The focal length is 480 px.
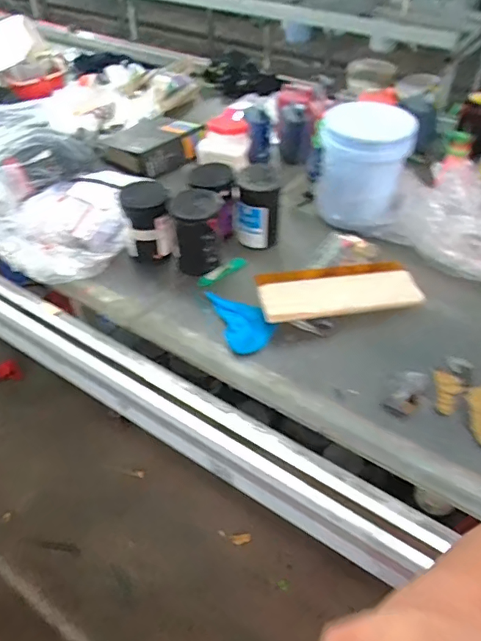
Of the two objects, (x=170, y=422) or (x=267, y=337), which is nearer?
(x=170, y=422)

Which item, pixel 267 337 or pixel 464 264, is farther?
pixel 464 264

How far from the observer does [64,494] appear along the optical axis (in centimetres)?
146.3

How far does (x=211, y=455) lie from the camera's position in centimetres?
76.0

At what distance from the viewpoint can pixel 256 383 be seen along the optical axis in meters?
0.858

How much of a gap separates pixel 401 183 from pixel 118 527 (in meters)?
1.230

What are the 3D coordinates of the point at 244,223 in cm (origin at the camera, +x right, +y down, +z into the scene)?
(0.9, -21.5, 106.6)

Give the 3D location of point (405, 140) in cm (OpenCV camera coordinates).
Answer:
(35.1, -38.3, 102.2)

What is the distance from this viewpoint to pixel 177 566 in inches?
54.76

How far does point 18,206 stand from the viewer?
1094 millimetres

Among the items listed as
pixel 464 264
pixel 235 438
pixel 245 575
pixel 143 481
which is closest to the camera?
pixel 235 438

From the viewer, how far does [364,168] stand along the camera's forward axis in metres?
1.069

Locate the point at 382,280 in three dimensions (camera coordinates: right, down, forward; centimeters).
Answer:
(28.3, -8.0, 95.5)

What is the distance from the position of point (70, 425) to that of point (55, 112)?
0.969 m

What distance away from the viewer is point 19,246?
1022 mm

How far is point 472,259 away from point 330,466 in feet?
1.800

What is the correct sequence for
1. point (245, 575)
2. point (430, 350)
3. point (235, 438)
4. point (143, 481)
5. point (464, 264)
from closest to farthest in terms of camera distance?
point (235, 438), point (430, 350), point (464, 264), point (245, 575), point (143, 481)

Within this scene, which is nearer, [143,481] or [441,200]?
[441,200]

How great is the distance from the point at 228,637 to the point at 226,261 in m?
0.943

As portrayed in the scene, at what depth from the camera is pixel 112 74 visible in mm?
1664

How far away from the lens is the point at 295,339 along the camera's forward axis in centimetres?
92.4

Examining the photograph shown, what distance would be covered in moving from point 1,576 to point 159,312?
0.928 metres

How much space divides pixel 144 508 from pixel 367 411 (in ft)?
3.053
